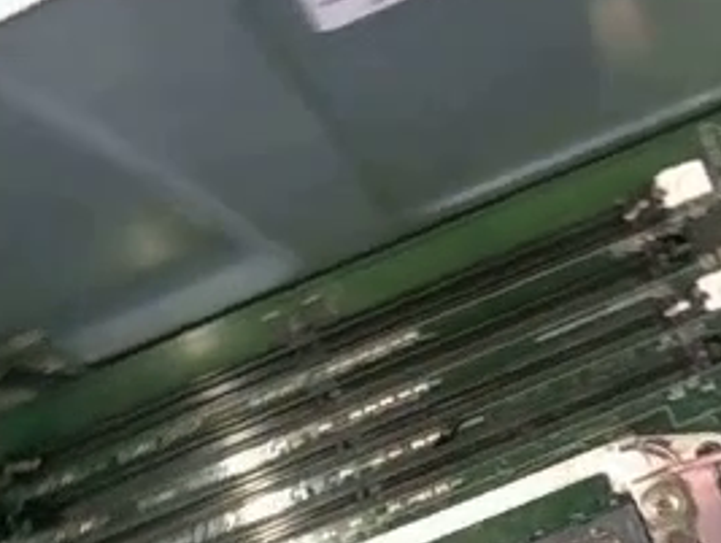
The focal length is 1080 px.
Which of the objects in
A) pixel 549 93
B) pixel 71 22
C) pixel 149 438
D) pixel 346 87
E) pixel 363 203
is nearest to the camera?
pixel 71 22

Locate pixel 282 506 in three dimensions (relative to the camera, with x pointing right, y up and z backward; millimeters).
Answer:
(-15, -47, -215)

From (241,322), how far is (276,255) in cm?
2.3

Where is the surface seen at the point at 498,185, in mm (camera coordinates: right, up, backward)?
(27, 16, -211)

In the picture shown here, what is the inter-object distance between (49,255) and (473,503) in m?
0.093

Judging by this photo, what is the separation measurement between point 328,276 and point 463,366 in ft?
0.108

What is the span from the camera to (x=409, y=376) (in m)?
0.213

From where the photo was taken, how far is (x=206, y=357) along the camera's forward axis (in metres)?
0.222

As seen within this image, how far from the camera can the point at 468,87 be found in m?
0.154

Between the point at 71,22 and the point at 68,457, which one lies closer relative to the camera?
the point at 71,22

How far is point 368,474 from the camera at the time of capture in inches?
8.33

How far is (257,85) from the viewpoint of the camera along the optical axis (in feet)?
0.418

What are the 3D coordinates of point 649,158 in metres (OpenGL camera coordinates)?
(0.057, 0.023, -0.212)

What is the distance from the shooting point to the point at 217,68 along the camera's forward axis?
4.72 inches

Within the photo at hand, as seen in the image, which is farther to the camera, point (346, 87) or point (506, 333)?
point (506, 333)

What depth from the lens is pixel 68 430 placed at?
0.224 m

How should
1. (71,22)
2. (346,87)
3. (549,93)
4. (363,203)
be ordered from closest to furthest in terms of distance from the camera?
(71,22) → (346,87) → (549,93) → (363,203)

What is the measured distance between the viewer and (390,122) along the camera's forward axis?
0.512ft

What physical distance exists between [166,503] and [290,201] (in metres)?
0.077

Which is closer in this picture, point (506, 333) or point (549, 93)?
point (549, 93)

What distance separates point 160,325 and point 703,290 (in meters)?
0.107

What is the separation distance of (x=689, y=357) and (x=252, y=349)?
0.087m

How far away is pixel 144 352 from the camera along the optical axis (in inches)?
8.83
